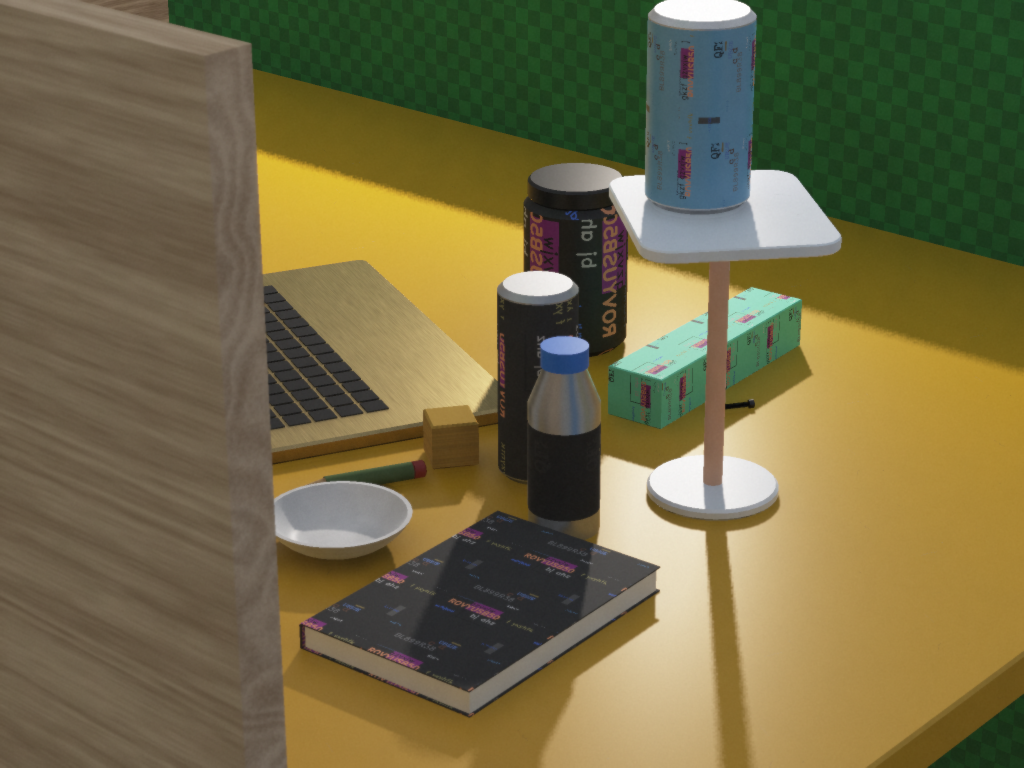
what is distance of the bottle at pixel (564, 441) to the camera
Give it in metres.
1.44
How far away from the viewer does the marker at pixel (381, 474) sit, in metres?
1.54
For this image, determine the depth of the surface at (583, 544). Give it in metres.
1.43
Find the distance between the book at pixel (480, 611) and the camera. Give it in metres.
1.35
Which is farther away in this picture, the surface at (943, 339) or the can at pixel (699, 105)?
surface at (943, 339)
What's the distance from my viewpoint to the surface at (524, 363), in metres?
1.51
